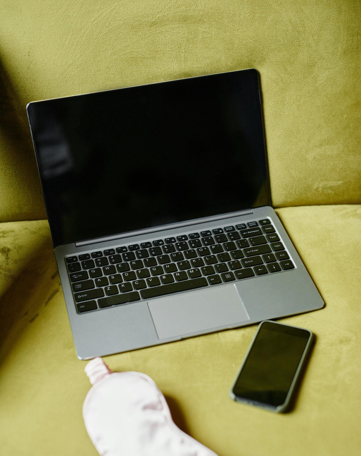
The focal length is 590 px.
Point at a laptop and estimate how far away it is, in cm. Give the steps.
Pixel: (163, 213)
Edges: (109, 92), (218, 329)
Span in the image = sqrt((218 - 109)**2 + (329 - 92)**2) = 261 px
Actual span ~ 35.4 cm
Distance = focal length * actual span / span in the image = 590 * 35.4 / 261 = 80.0 cm
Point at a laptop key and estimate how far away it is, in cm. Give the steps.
Pixel: (174, 288)
Edges: (141, 294), (206, 281)
Span in the image = sqrt((206 - 141)**2 + (294 - 281)**2) = 66 px
Actual span ~ 8.5 cm
Distance = focal length * actual span / span in the image = 590 * 8.5 / 66 = 76.0 cm
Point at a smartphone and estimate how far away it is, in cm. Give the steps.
Pixel: (272, 366)
Edges: (252, 405), (293, 326)
Span in the image = sqrt((293 - 252)**2 + (405 - 326)**2) = 89 px
Actual span ~ 10.0 cm
Distance = focal length * actual span / span in the image = 590 * 10.0 / 89 = 66.3 cm
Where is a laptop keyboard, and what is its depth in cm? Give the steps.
Pixel: (176, 264)
Edges: (72, 284), (282, 244)
Span in the image = sqrt((282 - 72)**2 + (284 - 244)**2) = 214 px
Actual span ~ 28.2 cm
Distance = focal length * actual span / span in the image = 590 * 28.2 / 214 = 77.7 cm
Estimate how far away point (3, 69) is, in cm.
80.2
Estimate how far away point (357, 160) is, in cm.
86.2
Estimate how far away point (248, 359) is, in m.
0.670
